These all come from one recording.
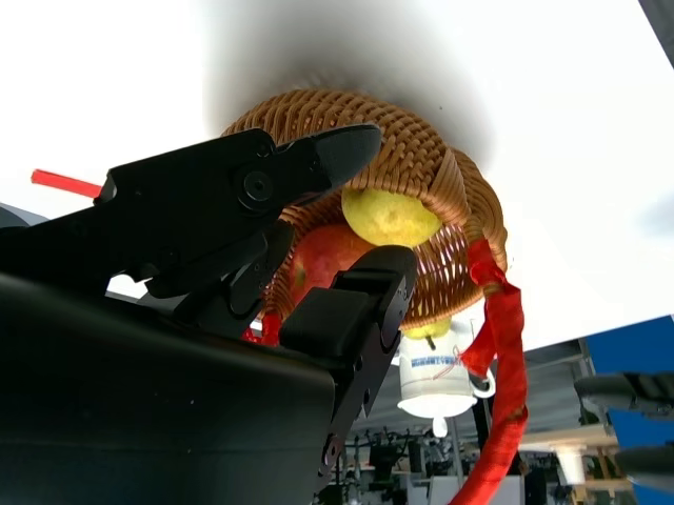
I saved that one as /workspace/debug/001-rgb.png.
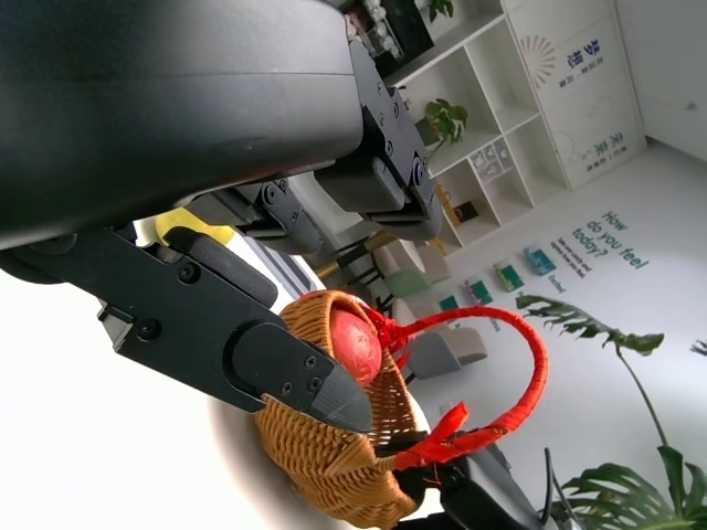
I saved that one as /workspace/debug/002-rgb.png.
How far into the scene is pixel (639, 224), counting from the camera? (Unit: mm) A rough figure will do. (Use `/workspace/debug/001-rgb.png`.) The distance from the camera to pixel (639, 224) is 389mm.
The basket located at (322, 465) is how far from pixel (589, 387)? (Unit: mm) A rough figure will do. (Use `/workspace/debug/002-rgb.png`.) The estimated distance from the basket located at (322, 465) to pixel (589, 387) is 2923mm.
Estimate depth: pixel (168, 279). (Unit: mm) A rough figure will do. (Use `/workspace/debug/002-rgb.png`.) Looking through the camera, pixel (168, 279) is about 87mm away.
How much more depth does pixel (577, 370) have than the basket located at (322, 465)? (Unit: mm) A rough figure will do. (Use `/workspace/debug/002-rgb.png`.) The depth gap between the basket located at (322, 465) and the farther pixel (577, 370) is 2559mm.
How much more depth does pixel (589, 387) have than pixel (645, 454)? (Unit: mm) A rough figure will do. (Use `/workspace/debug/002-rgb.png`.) Depth-wise, pixel (589, 387) exceeds pixel (645, 454) by 387mm.
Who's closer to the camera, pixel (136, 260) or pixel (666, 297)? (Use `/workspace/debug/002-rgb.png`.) Of pixel (136, 260) and pixel (666, 297), the one in front from the camera's view is pixel (136, 260).
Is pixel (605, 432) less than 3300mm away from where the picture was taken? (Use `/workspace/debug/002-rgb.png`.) Yes
